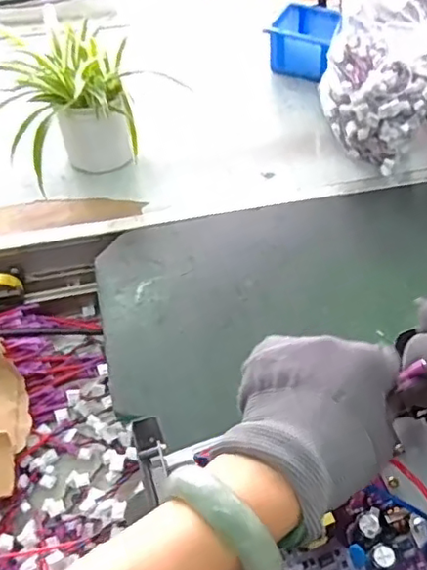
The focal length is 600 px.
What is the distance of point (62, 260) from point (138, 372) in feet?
0.76

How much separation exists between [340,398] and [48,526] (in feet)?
1.39

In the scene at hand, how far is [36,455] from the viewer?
0.65m

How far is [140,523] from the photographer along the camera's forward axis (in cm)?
26.7

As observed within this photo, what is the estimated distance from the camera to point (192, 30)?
3.743 ft

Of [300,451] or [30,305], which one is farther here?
[30,305]

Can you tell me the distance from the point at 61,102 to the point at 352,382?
2.007 ft

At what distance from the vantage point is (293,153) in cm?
87.5

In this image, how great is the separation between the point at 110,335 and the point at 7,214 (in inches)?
9.80

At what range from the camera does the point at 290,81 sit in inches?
38.56

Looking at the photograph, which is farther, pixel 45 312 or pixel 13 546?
pixel 45 312

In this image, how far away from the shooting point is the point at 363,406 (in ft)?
0.97

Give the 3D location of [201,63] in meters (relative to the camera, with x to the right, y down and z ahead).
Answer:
(-0.015, -0.369, 1.045)

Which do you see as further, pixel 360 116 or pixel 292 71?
pixel 292 71

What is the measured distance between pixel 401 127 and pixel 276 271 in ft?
0.85

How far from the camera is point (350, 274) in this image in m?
0.68

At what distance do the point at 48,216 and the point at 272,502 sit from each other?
24.13 inches

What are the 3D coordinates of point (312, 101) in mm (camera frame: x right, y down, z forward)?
(157, -285, 946)

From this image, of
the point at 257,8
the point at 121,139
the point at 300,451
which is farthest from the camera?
the point at 257,8

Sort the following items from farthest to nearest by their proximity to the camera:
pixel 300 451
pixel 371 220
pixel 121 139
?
pixel 121 139 → pixel 371 220 → pixel 300 451

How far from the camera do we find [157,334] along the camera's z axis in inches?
25.65

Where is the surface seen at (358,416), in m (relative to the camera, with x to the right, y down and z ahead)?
(0.073, 0.066, 0.294)

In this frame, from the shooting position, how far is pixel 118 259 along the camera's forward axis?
732 mm
